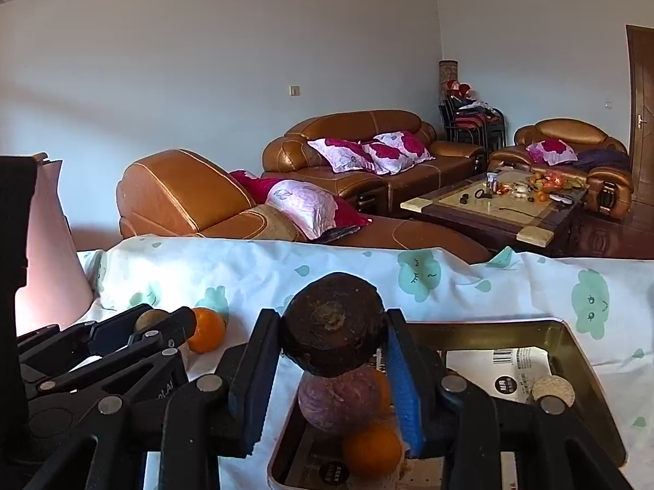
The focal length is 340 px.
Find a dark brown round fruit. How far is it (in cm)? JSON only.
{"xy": [333, 330], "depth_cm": 10.9}
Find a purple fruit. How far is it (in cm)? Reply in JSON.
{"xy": [337, 397], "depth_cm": 16.7}
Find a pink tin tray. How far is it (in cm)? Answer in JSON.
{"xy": [594, 381], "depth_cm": 15.4}
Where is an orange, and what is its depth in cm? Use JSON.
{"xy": [373, 448], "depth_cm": 16.4}
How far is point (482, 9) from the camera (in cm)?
345.8
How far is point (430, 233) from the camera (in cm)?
148.0
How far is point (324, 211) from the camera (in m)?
1.43
